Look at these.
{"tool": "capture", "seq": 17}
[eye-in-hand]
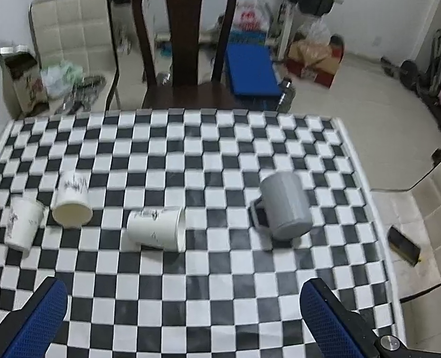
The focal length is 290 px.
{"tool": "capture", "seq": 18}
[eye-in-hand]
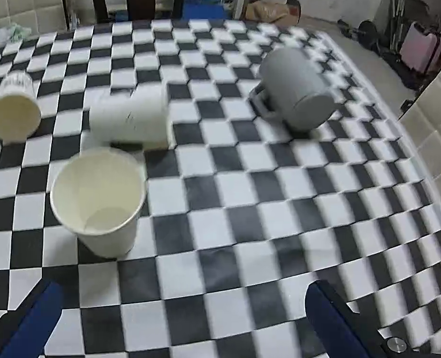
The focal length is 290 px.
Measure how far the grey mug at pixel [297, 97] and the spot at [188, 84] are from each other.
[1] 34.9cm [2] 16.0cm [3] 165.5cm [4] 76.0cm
2

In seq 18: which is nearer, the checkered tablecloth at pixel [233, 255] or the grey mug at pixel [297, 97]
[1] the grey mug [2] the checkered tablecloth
2

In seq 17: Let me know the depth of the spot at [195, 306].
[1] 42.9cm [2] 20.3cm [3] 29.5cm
1

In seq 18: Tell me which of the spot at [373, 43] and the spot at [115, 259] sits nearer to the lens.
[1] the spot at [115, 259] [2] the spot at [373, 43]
1

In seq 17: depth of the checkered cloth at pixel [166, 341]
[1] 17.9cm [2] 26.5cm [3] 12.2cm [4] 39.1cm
4

